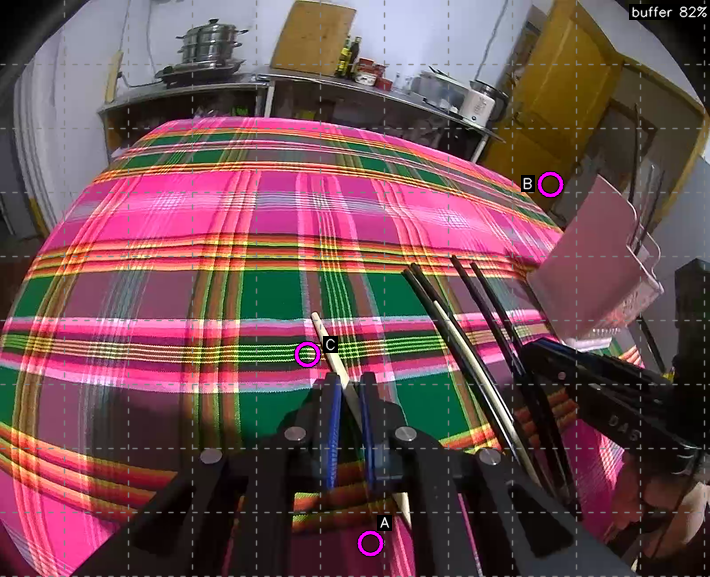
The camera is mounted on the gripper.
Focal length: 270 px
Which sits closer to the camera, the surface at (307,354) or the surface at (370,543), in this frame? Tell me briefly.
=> The surface at (370,543) is the nearer one.
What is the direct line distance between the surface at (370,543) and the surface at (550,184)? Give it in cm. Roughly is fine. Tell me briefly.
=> Somewhere around 219 centimetres.
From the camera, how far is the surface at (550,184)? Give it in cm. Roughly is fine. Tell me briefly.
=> That's 141 centimetres.
